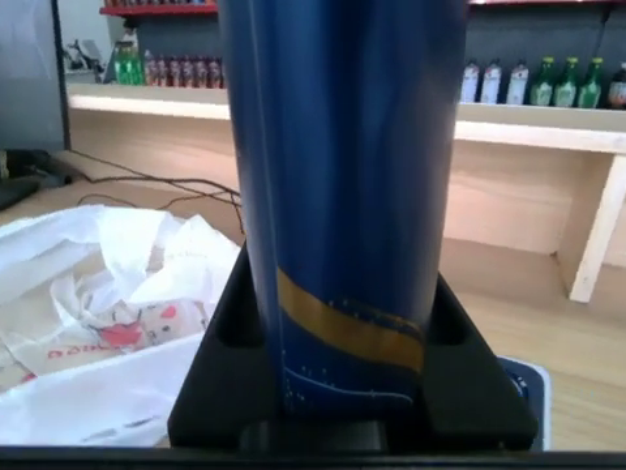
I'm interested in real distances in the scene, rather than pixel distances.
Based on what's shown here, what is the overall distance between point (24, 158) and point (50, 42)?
32.1 cm

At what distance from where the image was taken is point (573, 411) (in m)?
0.321

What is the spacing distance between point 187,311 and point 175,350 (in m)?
0.043

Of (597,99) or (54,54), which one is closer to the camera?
(54,54)

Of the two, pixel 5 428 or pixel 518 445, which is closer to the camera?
pixel 518 445

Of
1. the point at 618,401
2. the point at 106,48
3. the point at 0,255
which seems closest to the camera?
the point at 618,401

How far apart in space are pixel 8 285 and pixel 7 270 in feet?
0.053

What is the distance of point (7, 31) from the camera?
569 mm

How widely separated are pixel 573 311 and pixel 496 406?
0.431 metres

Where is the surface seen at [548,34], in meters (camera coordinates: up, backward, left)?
(0.817, -1.763, -0.958)

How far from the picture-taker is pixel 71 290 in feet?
1.373

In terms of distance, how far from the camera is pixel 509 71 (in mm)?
1876

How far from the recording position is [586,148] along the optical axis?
0.391 meters

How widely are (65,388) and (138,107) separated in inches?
17.06

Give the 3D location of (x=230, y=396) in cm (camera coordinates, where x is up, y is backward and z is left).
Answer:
(-2.5, -6.6, 1.3)

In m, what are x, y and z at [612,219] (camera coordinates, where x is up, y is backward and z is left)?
(0.014, -0.399, -0.274)

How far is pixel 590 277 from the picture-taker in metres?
0.428

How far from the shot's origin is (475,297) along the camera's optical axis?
17.78 inches

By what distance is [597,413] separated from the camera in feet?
1.049

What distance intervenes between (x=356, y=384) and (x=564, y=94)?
78.29 inches

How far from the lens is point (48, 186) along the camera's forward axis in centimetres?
75.6

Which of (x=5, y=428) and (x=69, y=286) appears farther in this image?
(x=69, y=286)

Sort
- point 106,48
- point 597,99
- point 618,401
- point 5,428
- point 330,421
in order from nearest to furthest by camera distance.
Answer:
point 330,421, point 5,428, point 618,401, point 597,99, point 106,48
